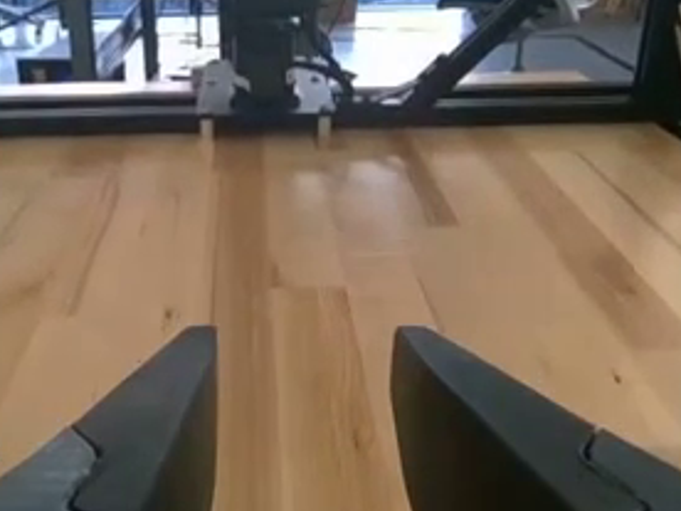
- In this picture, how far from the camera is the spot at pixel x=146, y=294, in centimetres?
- It's about 47.6cm away.
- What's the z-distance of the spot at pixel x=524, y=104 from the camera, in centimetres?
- The spot at pixel x=524, y=104 sits about 78.4cm away.
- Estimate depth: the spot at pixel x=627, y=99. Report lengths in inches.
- 31.1in or so.
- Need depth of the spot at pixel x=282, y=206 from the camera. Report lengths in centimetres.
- Its depth is about 60.0cm.
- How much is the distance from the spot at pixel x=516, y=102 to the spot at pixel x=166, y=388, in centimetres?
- Close to 74.8cm.
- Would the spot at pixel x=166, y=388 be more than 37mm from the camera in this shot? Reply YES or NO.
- YES
